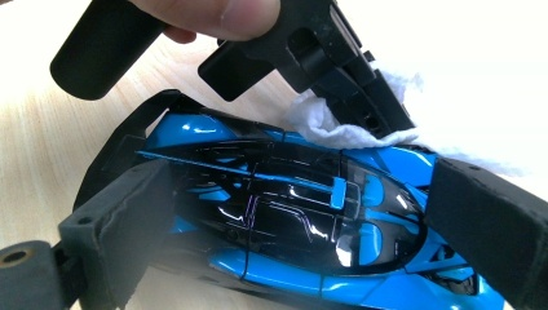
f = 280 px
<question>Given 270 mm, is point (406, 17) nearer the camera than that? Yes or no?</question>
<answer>Yes</answer>
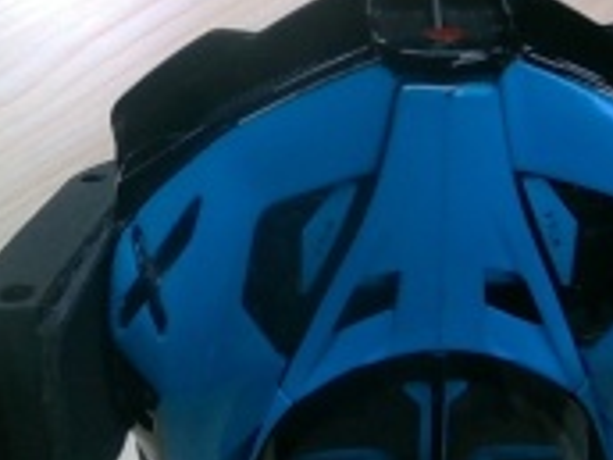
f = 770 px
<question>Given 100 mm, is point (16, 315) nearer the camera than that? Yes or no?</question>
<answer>Yes</answer>
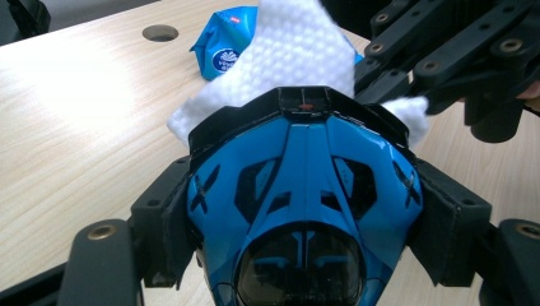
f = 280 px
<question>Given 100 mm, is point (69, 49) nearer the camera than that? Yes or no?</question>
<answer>No</answer>
